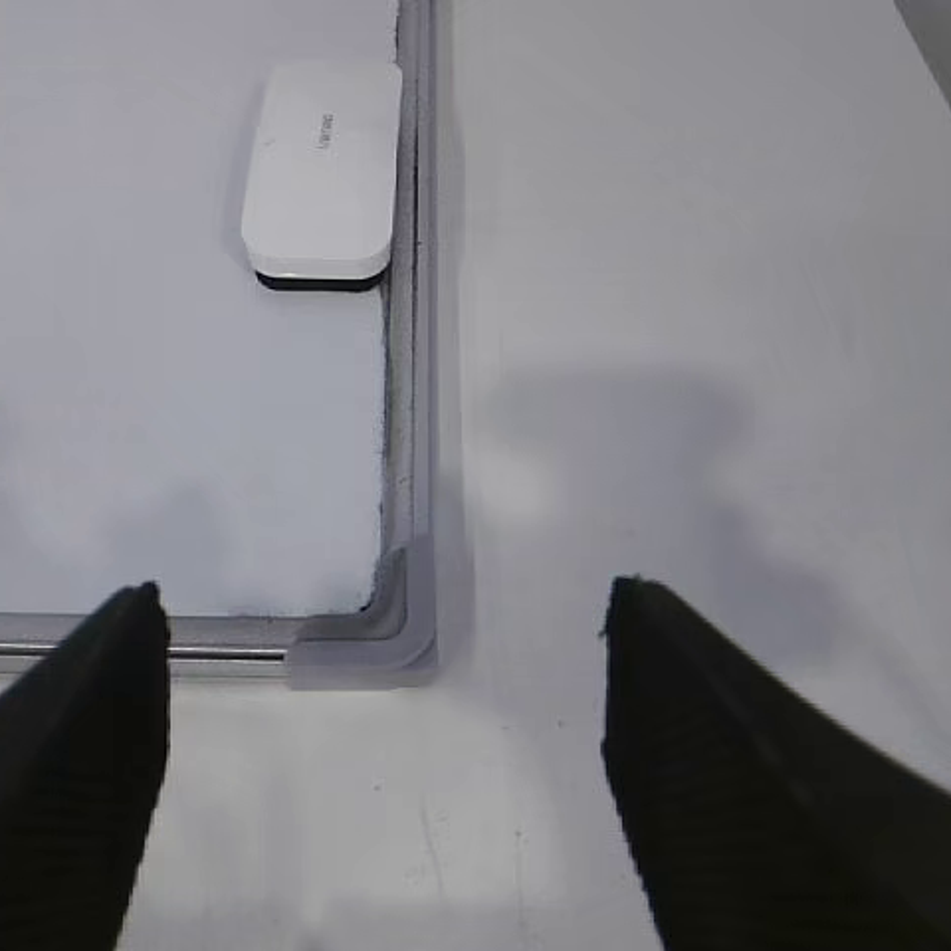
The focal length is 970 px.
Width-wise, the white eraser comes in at 6.0 centimeters.
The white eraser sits 39.1 centimeters from the camera.
